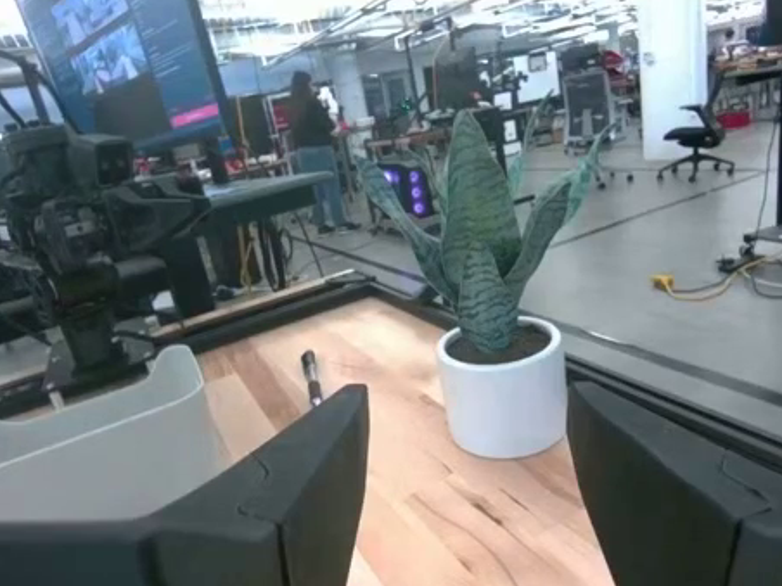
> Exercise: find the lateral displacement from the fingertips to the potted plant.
Right: 5.5cm.
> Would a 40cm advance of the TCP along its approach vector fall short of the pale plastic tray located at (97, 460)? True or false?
False.
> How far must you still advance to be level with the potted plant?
28.3cm.
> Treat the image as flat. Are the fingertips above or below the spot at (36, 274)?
Below.
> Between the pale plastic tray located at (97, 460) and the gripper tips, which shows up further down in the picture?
The pale plastic tray located at (97, 460).
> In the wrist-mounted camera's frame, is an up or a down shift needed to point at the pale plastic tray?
Down.
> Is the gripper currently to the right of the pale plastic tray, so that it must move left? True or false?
True.
